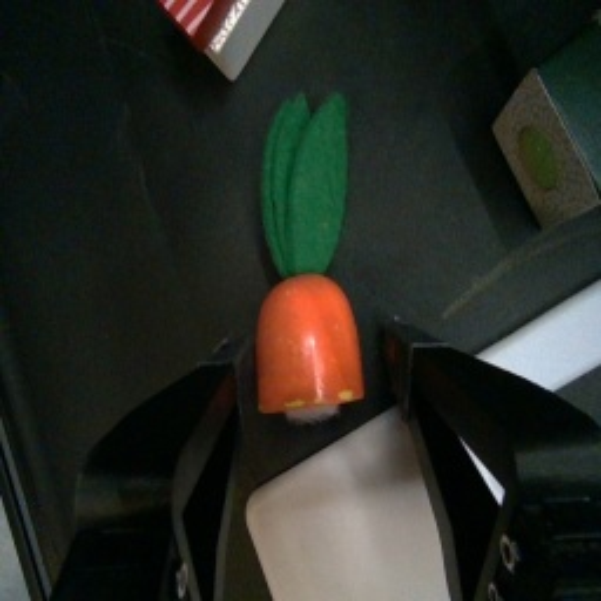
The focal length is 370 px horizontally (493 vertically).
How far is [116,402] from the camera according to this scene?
6.54 inches

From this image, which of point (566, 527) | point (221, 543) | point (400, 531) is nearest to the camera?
point (566, 527)

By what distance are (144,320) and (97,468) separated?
100 millimetres

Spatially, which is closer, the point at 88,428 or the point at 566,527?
the point at 566,527

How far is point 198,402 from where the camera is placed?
92 millimetres

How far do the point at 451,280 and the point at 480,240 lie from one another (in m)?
0.016

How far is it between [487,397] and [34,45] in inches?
9.16

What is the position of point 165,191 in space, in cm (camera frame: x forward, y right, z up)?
(16.6, -6.1, 3.7)

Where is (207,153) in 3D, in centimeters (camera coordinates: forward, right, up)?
(16.3, -4.1, 4.9)

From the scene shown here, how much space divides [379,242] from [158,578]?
4.51 inches

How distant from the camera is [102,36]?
6.96 inches

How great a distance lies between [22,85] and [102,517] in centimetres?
19.0

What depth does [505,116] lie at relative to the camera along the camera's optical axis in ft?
0.429

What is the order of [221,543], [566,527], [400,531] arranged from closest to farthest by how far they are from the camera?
[566,527]
[221,543]
[400,531]

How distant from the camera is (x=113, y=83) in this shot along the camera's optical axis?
174mm

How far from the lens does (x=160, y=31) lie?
171mm

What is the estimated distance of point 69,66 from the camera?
0.589 feet

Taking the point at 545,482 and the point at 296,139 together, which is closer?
the point at 545,482

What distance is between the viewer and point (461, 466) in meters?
0.110

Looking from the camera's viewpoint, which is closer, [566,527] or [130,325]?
[566,527]

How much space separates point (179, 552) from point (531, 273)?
136 mm

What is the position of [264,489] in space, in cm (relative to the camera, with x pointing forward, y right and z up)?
(15.1, -1.5, -5.8)

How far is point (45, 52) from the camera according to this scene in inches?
7.18
